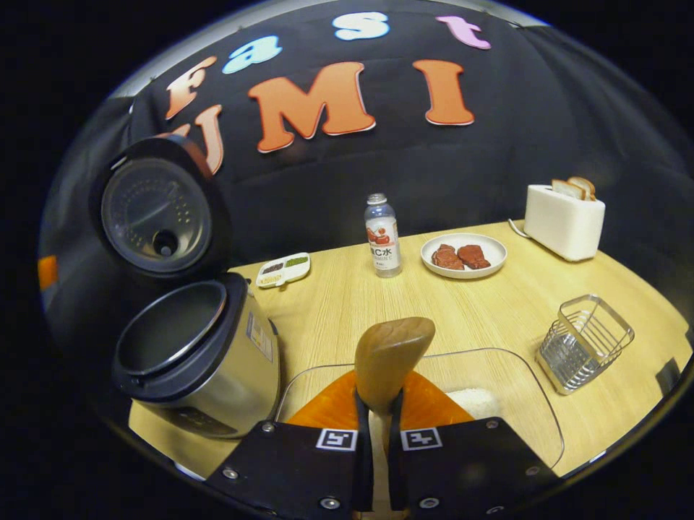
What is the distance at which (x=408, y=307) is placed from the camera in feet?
1.28

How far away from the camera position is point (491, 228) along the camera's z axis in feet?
1.99

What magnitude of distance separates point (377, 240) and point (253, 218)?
1.576 ft

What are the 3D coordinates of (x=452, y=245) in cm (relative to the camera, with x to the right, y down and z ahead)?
(26.7, -4.2, 54.2)

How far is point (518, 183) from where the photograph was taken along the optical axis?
57.7 cm

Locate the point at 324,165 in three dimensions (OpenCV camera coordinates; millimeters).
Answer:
(-72, -313, 624)

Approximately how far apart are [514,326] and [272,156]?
29.69 inches

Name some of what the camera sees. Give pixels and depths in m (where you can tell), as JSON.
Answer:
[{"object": "wire chopstick holder", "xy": [585, 343]}, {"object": "rice cooker", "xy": [202, 361], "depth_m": 0.149}, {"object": "wooden spoon", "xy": [390, 358], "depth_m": 0.080}, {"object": "clear container", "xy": [534, 404]}, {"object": "wooden table", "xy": [491, 310], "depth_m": 0.316}]

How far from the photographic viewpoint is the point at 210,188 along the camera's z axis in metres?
0.23

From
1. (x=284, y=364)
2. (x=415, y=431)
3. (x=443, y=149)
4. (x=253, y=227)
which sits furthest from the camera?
(x=253, y=227)

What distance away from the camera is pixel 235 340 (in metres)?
0.19

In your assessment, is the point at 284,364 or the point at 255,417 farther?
the point at 284,364

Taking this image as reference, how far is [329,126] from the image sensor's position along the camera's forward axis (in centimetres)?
55.7

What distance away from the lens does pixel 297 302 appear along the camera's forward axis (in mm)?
491

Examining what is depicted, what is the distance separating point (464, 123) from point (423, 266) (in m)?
0.51

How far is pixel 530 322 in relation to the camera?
0.26 metres

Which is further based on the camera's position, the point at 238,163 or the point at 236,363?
the point at 238,163

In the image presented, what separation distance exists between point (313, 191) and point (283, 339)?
19.26 inches
